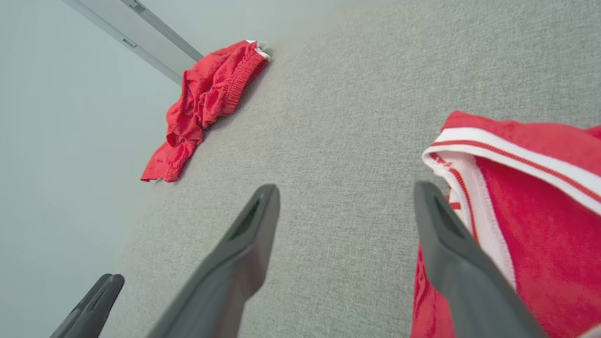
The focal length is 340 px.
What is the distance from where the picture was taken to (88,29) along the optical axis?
39.77 inches

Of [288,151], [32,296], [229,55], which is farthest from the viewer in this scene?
[32,296]

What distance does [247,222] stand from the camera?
0.092 metres

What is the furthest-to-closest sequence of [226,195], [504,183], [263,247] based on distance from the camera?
[226,195]
[504,183]
[263,247]

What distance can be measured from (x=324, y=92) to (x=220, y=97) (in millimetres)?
162

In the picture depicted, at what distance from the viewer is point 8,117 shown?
3.068 ft

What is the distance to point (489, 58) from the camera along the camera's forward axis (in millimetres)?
216

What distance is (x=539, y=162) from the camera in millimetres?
129

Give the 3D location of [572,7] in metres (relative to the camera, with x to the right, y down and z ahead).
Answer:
(0.169, -0.101, 0.193)

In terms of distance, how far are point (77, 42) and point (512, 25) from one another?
1126 mm

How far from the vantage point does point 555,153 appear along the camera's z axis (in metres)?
0.128

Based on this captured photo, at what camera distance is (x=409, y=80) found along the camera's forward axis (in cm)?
25.8

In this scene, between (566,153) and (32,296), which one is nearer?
(566,153)

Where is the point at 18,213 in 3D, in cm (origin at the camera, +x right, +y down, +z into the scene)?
(-76.0, 12.0, 97.3)

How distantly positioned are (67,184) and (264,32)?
0.709 meters

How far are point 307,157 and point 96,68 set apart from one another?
98.7cm

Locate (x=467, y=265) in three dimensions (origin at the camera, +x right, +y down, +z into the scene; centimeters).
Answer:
(3.7, 2.2, 7.3)

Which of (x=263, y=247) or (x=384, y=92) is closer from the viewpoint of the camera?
(x=263, y=247)

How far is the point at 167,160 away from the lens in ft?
1.670

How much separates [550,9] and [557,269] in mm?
175

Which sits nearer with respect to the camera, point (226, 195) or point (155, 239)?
point (226, 195)

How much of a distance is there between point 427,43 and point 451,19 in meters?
0.027

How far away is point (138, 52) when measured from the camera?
1092 millimetres
